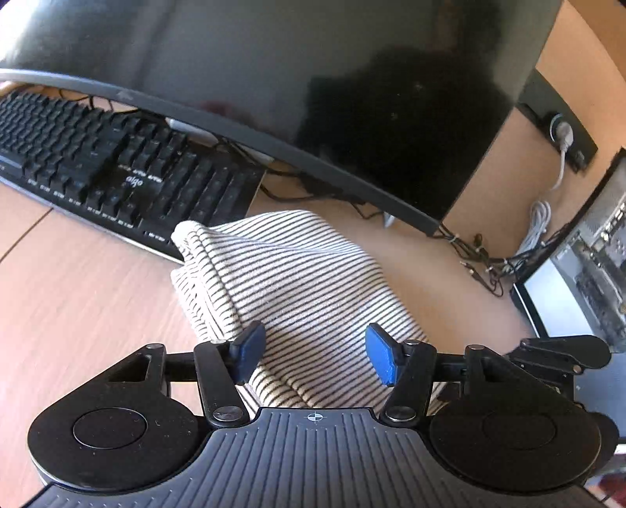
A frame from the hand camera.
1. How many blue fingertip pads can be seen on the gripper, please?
Two blue pads.
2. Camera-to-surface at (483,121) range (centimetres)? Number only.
23
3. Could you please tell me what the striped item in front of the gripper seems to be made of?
It seems to be made of soft woven or knitted fabric.
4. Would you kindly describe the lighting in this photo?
The scene is brightly and fairly evenly lit, with a bright reflection at the top left of the screen.
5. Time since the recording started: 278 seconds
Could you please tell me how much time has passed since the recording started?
278 seconds
